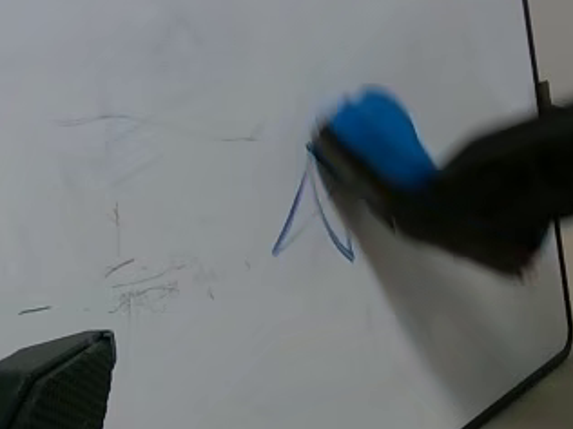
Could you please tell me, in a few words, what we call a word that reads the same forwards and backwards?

It's called a palindrome.

Compute the depth of pixel x=330, y=33 in camera coordinates. No need to be exact.

Roughly 0.21 m from the viewpoint.

From the viewpoint of this shot, is pixel x=9, y=192 under 0.07 m away?

no

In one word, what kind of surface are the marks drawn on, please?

Whiteboard

How much farther from the viewer is the drawings at x=309, y=223 than pixel x=24, y=263? No need to be exact.

Close to 0.06 m.

Which has the larger depth value, pixel x=310, y=415 or pixel x=40, y=123?

Pixel x=310, y=415 is further.

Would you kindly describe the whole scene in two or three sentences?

A dark, blurry gripper or arm reaches in from the right, holding a blue and black object against a whiteboard. Beneath it are blue strokes forming an upside-down V, and fainter, partly erased marks are scattered to the left. Another dark gripper part shows in the lower left corner.

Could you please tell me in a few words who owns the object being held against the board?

Can't tell from the photo.

